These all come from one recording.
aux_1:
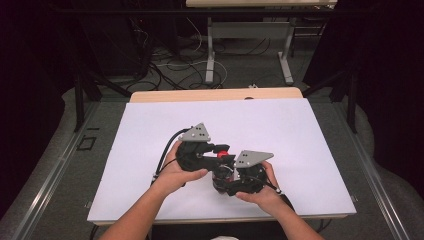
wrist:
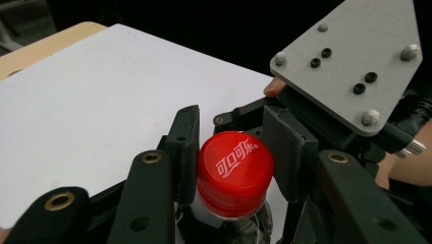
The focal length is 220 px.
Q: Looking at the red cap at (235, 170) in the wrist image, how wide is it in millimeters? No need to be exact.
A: 31
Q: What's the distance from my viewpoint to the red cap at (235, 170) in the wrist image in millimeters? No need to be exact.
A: 91
